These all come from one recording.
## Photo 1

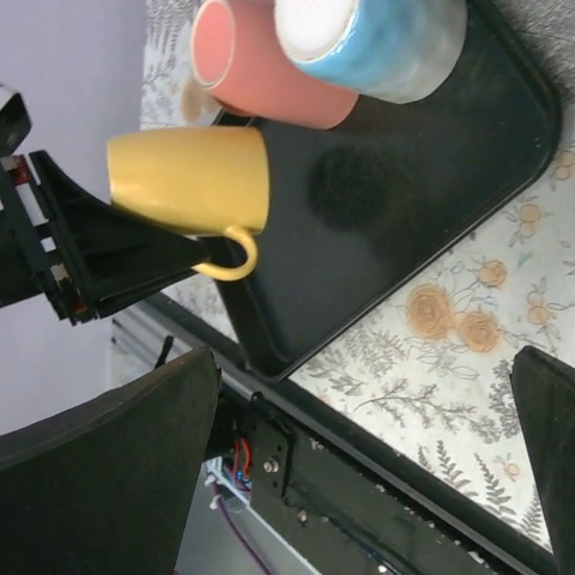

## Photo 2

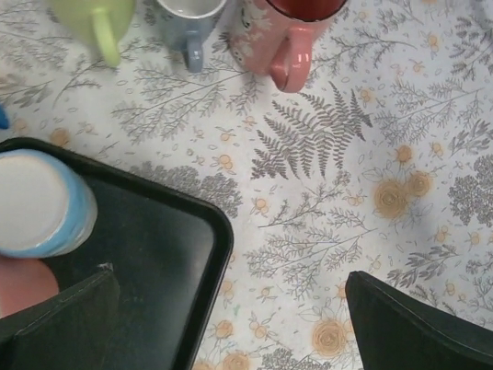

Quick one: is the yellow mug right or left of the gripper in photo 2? left
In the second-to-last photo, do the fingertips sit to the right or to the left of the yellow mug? right
